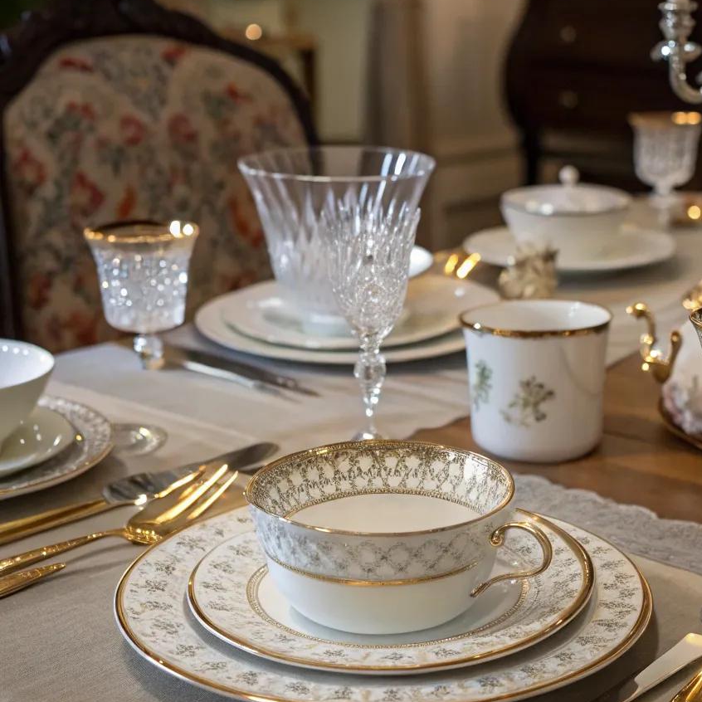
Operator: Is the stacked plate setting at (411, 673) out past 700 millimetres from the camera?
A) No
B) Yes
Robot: B
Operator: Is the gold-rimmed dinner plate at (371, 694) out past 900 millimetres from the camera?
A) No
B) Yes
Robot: B
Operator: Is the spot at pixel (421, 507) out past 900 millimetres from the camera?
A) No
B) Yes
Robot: B
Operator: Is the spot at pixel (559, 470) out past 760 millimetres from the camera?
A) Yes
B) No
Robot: A
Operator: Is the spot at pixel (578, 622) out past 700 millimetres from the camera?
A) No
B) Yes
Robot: B
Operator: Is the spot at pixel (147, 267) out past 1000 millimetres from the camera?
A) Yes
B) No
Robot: A
